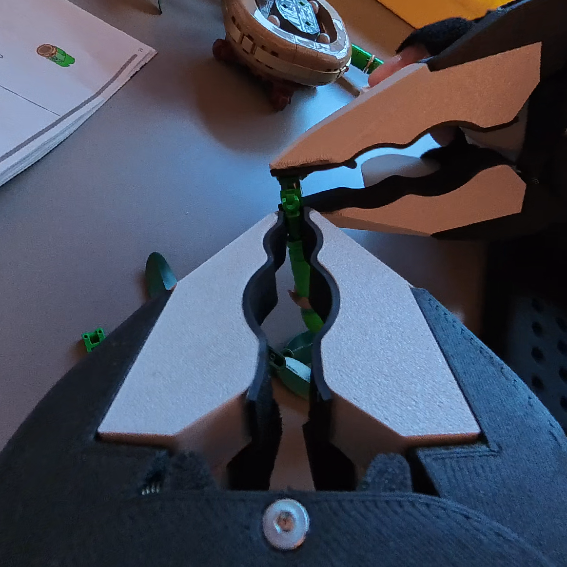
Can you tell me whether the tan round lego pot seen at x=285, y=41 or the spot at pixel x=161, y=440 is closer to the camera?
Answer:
The spot at pixel x=161, y=440.
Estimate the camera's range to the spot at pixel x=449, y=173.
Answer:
Roughly 158 mm.
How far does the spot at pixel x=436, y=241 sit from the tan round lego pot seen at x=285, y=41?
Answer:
Roughly 181 mm.
